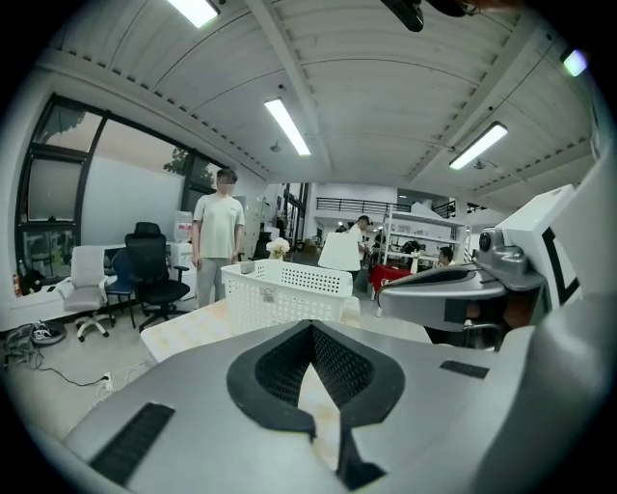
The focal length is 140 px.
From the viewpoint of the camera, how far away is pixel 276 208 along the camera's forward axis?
12.795ft

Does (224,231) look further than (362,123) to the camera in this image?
No

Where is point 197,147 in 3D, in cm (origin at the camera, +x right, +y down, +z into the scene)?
(-205.5, -190.0, 197.5)

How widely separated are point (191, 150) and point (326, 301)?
3.387 metres

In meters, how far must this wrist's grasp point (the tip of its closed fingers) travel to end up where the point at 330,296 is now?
0.182

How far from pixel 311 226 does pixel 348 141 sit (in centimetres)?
337.6

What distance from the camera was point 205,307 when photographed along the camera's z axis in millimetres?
507

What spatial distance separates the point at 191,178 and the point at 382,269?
12.378 feet

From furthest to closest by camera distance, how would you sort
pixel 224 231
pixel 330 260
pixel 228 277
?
pixel 224 231 → pixel 330 260 → pixel 228 277

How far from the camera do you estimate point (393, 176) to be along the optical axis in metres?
3.025

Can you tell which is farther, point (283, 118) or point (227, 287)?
point (283, 118)

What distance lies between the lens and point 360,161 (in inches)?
109.93

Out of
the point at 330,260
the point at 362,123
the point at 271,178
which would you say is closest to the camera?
the point at 330,260

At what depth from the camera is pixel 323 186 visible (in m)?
4.989

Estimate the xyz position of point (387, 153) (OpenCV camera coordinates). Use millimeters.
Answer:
(1516, -1851, 2320)

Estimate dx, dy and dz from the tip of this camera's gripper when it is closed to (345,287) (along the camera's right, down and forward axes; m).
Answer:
(0.123, 0.078, 0.386)

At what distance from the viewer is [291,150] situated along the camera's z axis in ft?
8.782

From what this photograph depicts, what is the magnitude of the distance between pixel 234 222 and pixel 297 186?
4.089 m

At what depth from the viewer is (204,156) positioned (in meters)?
2.262

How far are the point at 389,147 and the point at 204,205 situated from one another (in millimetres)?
2973

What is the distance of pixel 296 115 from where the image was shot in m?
1.685

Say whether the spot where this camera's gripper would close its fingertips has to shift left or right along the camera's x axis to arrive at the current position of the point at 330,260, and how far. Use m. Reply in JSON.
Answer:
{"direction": "right", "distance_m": 0.097}

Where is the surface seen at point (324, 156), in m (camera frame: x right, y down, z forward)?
(0.305, -1.779, 2.507)

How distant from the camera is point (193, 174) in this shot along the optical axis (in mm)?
2148

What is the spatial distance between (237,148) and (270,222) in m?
1.927

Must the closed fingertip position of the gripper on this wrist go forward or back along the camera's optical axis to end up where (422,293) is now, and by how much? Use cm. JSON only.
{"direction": "back", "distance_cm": 1.9}

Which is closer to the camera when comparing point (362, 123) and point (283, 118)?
point (283, 118)
